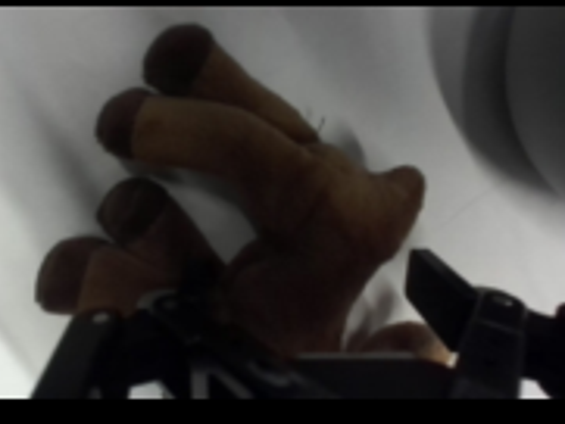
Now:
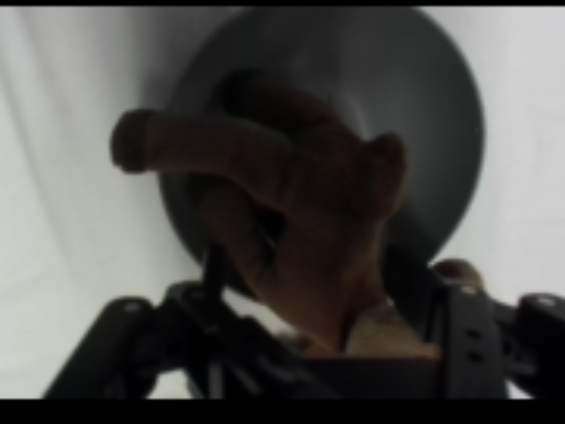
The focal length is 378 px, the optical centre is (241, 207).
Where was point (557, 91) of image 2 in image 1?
out of view
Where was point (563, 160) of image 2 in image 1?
out of view
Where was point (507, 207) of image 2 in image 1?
out of view
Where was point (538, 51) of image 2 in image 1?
out of view
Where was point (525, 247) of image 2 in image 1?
out of view
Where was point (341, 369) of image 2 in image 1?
on the gripper
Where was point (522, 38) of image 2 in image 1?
out of view
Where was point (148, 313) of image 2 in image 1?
on the gripper
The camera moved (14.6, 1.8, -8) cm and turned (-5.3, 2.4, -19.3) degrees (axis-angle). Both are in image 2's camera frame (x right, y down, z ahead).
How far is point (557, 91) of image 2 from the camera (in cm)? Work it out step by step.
Same point in image 1: out of view, so can't triangulate
Depth by eye ≈ 26.0 cm
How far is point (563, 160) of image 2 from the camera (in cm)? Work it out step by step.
Same point in image 1: out of view, so can't triangulate
Depth by eye ≈ 27.3 cm
